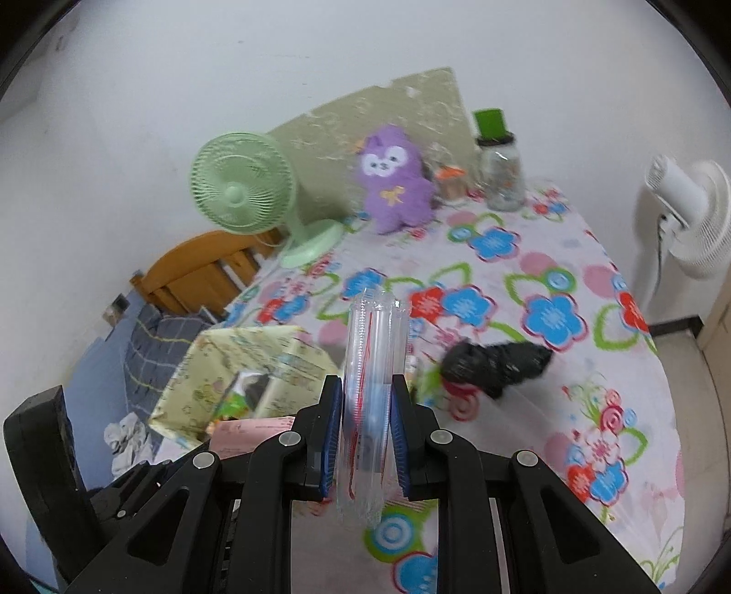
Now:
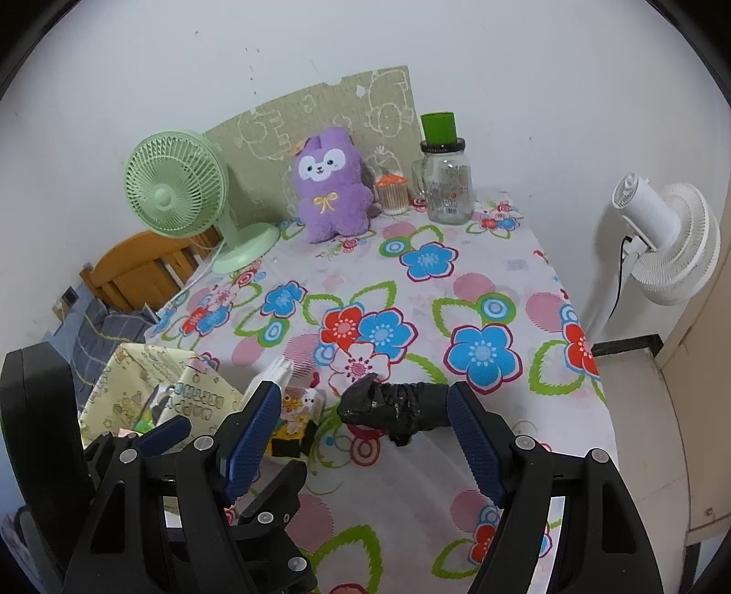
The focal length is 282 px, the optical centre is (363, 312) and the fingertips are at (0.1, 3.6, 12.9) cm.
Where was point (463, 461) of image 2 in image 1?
[549, 408]
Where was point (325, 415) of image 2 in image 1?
[421, 380]
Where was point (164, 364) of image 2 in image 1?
[256, 345]
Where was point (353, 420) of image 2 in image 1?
[456, 376]
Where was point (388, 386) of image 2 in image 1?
[482, 347]
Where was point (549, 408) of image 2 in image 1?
[613, 361]
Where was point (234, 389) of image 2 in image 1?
[332, 363]
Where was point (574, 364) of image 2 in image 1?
[629, 324]
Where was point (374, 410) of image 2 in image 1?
[476, 366]
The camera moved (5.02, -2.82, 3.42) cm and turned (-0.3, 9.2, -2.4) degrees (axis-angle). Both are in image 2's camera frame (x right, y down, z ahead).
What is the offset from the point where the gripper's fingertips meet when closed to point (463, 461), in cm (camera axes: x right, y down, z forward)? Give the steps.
Same point in image 1: (549, 408)
Lens distortion: noticeable, but triangulation still works here
Corrected for the turn = (549, 408) rotated by (0.3, -9.2, 2.4) degrees = (486, 405)
Parallax in y = 405 − 461 = -56 px
Pixels from centre = 405 − 312 = 93 px
Depth = (focal length × move down − pixels from centre × move ahead) ÷ parallax = (282 × (-2.82) − 93 × 3.42) ÷ (-56) = (-795.24 − 318.06) ÷ (-56) = -1113.3 ÷ (-56) = 19.9 cm
Right of the camera ≈ 8.2 cm
Down from the camera ≈ 12.3 cm
From the fingertips = (right, down, depth) − fingertips = (8.2, 12.3, 19.9) − (0.1, 3.6, 12.9) = (8.1, 8.7, 7.0) cm
Is that point where the fingertips would close? no
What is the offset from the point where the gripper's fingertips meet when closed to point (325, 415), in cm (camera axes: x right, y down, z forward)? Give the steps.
Same point in image 1: (421, 380)
Lens distortion: too large to triangulate
Depth by eye ≈ 26.2 cm
Right of the camera ≈ -3.7 cm
Down from the camera ≈ 10.1 cm
From the fingertips = (right, down, depth) − fingertips = (-3.7, 10.1, 26.2) − (0.1, 3.6, 12.9) = (-3.8, 6.5, 13.3) cm
Is that point where the fingertips would close? no
